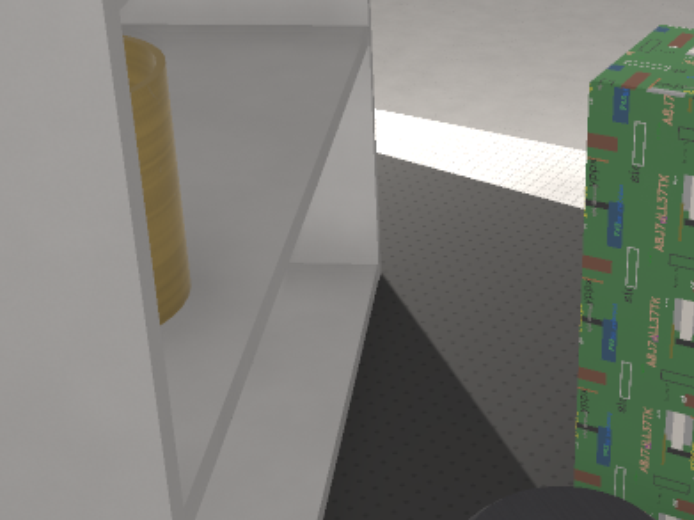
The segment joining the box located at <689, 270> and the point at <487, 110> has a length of 230.0 cm.
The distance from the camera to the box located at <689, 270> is 50.2 cm.
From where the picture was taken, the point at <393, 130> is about 98.6 cm away.
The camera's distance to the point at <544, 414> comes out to 64.7 cm.
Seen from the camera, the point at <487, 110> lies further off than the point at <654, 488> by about 222.1 cm.
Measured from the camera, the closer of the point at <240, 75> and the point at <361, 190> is the point at <240, 75>.
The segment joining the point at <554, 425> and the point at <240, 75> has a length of 22.5 cm.
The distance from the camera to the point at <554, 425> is 63.9 cm.
